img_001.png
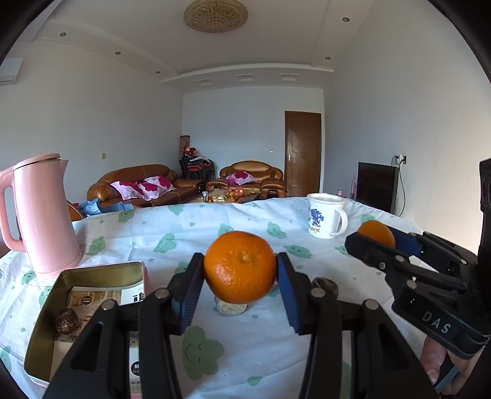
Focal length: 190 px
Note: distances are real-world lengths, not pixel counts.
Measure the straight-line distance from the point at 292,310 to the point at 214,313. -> Estimated: 0.6 feet.
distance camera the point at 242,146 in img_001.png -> I'd say 14.0 feet.
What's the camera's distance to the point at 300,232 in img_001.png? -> 1.5 feet from the camera.
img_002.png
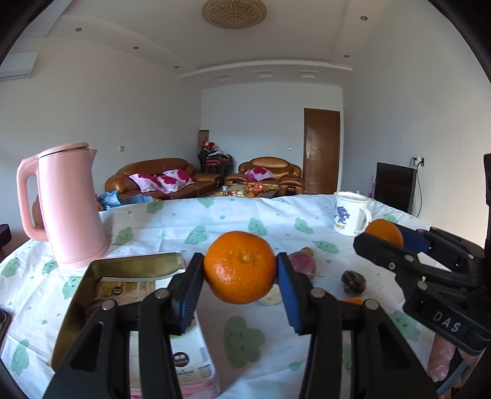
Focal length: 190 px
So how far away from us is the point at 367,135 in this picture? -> Roughly 7.5 feet from the viewpoint.
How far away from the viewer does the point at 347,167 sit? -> 11.4 feet, roughly.
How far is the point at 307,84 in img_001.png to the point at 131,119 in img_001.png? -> Best guess: 12.6 feet.
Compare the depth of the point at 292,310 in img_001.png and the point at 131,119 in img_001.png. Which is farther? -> The point at 131,119 in img_001.png is further away.
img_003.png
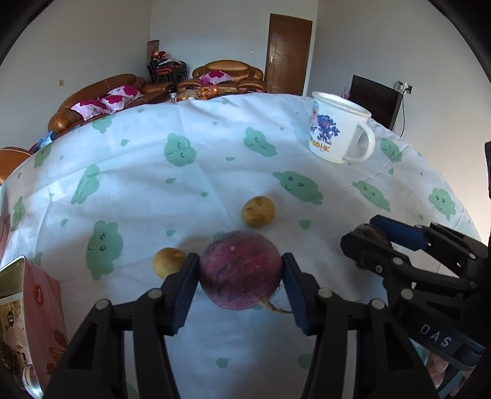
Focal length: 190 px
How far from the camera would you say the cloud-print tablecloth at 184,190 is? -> Close to 0.6 feet.
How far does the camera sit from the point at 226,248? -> Around 0.3 feet.
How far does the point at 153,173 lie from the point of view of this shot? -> Depth: 0.7 feet.
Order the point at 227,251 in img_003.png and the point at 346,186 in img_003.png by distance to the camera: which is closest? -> It's the point at 227,251 in img_003.png.
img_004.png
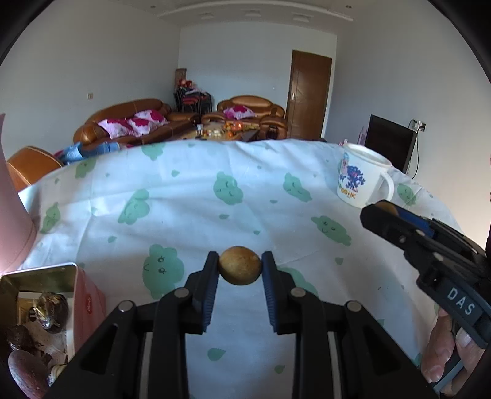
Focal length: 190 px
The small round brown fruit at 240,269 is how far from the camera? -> I'd estimate 0.3 feet.
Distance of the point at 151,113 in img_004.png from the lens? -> About 7.9 feet.
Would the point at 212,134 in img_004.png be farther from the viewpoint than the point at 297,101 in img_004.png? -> no
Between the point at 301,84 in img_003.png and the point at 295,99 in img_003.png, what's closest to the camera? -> The point at 295,99 in img_003.png.
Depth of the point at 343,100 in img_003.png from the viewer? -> I'd estimate 0.8 feet.
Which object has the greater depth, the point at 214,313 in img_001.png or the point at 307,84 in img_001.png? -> The farther one is the point at 307,84 in img_001.png.
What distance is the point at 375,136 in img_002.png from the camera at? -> Depth: 6.7 feet.
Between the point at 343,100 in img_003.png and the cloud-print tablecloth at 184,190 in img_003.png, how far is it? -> Best guess: 1.0 feet.
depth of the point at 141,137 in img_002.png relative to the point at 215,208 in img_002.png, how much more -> About 7.4 feet further away.
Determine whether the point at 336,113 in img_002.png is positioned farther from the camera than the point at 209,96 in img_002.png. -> no
